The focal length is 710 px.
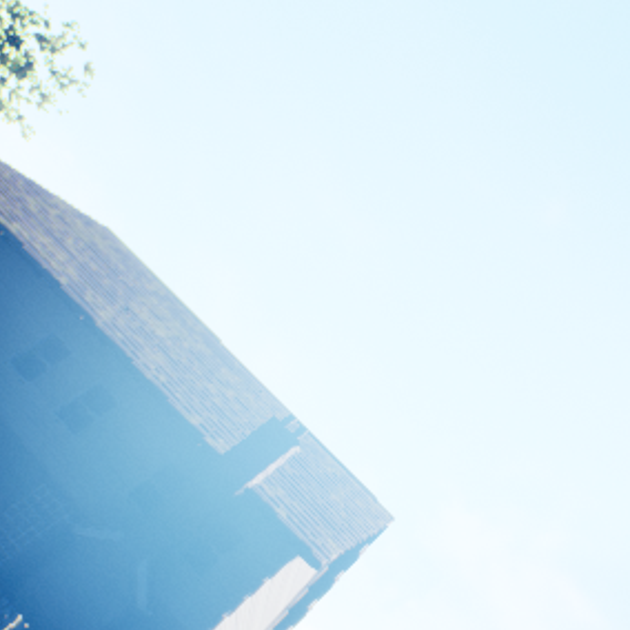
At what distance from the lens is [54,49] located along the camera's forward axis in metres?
44.7

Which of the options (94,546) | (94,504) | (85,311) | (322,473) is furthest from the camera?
(322,473)

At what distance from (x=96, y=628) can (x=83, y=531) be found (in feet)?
7.55

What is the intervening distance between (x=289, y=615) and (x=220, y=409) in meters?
9.80

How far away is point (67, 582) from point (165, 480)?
3.62 metres

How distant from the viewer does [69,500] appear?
17476mm

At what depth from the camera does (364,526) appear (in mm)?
20914

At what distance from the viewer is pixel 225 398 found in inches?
867

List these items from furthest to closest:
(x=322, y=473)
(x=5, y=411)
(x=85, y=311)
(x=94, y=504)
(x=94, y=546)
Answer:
(x=322, y=473) → (x=85, y=311) → (x=5, y=411) → (x=94, y=504) → (x=94, y=546)

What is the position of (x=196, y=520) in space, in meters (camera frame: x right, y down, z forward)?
(-2.92, 5.08, 16.93)

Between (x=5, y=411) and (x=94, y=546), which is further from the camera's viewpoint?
(x=5, y=411)

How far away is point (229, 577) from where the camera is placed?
55.0 feet

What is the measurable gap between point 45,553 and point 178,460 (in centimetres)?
389

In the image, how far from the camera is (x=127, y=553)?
1628 centimetres

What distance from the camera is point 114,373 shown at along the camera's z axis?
19.6 m

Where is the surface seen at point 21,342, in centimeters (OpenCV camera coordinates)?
(-796, 91, 1985)

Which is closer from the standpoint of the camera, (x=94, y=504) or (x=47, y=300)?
(x=94, y=504)

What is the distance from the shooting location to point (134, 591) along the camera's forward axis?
15801 millimetres

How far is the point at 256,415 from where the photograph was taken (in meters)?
22.6

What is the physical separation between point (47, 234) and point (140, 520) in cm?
1081

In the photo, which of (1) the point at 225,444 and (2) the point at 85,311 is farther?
(2) the point at 85,311

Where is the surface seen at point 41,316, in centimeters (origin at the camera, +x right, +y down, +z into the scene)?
(-758, 20, 2041)

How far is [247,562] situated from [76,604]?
13.3 feet
